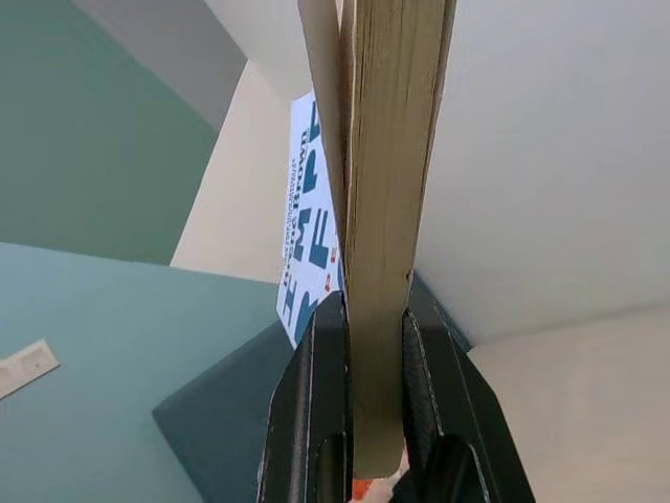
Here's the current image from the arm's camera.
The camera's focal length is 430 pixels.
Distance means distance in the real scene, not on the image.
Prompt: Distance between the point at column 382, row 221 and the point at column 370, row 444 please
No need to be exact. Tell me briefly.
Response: Estimated: 2 inches.

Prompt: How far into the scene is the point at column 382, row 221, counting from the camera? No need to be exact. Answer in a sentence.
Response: That's 3 inches.

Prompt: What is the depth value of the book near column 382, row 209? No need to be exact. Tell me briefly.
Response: About 3 inches from the camera.

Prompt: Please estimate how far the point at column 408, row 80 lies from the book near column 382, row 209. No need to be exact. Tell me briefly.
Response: Roughly 1 inch.

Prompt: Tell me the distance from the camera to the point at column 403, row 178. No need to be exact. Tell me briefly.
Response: Close to 3 inches.

